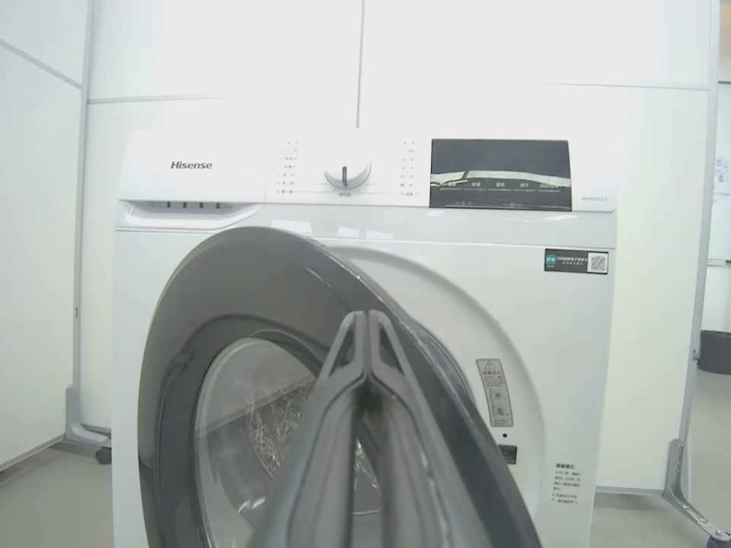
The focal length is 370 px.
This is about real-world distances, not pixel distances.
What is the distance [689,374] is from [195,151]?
1334 millimetres

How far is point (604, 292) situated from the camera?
1.325 feet

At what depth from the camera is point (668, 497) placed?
1.047 meters

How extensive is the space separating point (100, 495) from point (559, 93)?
1672 millimetres

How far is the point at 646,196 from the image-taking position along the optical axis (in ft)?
3.314

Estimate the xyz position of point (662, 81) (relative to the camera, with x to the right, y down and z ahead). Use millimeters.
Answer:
(803, -520, 977)

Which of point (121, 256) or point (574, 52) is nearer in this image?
point (121, 256)

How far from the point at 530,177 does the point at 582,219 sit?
0.231 feet

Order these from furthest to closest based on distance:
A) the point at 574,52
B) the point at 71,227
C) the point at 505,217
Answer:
the point at 71,227 > the point at 574,52 > the point at 505,217

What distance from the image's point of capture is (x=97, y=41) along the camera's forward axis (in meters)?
1.128

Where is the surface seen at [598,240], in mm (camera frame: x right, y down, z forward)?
(246, -36, 396)

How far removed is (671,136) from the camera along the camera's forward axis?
0.985 m

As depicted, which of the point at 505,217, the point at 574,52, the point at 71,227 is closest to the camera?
the point at 505,217

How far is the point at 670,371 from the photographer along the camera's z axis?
104.3cm

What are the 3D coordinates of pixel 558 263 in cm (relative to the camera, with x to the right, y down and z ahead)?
(20.8, -1.1, 40.6)

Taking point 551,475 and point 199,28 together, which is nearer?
point 551,475

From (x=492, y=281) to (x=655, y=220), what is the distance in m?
0.903

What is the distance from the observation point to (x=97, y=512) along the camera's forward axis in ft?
3.088

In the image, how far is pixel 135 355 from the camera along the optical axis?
457 mm

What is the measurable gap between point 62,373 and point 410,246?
4.267 feet

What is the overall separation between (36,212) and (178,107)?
49.9 cm

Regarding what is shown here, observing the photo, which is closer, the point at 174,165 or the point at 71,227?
the point at 174,165

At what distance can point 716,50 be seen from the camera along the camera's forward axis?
0.927 metres
